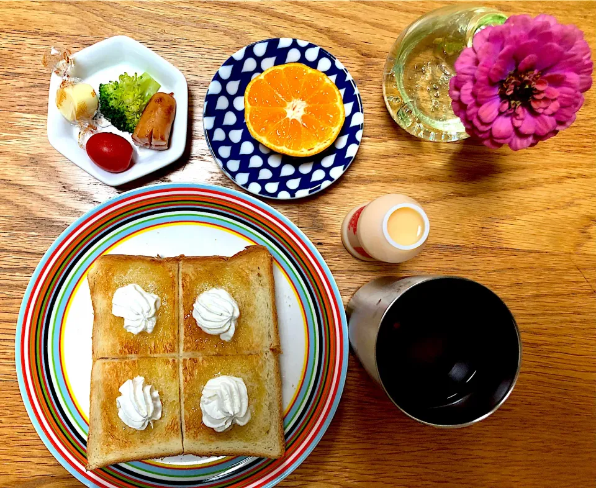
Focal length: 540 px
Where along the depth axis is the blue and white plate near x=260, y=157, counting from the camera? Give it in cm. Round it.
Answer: ~35 cm
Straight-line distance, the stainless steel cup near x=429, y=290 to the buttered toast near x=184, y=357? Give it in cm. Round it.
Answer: ~15 cm
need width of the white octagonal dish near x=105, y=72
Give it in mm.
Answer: ~93 mm
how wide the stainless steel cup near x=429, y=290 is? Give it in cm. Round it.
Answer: ~8 cm
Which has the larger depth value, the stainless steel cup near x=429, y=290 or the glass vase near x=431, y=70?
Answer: The glass vase
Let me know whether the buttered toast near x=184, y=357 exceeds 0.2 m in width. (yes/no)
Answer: No
